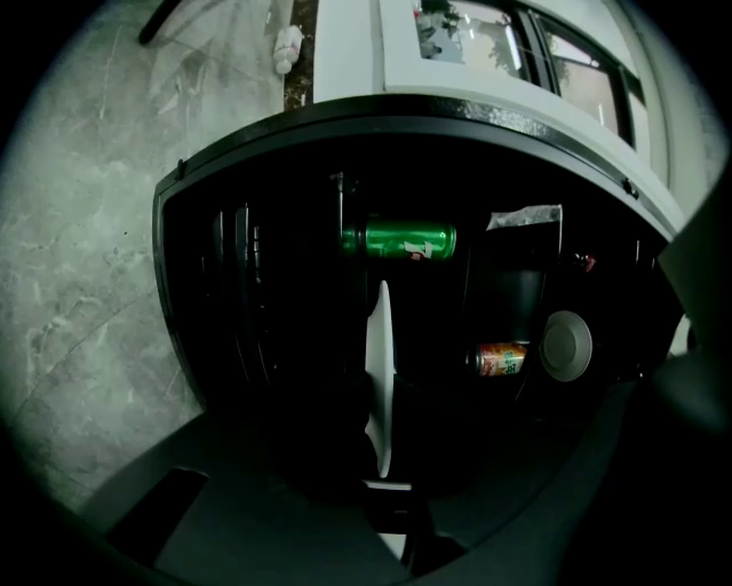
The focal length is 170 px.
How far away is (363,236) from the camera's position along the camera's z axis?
201 millimetres

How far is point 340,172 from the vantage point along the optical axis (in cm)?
11.6

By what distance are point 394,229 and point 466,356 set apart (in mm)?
278

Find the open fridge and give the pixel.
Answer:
(193, 309)

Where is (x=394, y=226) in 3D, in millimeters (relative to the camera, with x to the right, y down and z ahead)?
(29, -76, 192)

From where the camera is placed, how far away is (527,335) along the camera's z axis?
0.336 meters

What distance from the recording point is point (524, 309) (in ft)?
1.057

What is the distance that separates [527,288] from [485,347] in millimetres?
189

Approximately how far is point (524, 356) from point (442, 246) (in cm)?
26.6

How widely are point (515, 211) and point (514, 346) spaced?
0.262 m

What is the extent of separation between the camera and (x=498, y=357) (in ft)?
0.809

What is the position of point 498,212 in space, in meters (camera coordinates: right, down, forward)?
(0.115, -0.071, 0.125)

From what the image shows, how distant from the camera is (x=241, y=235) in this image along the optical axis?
15.3cm

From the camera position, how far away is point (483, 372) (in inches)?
9.79

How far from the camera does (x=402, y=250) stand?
0.654ft
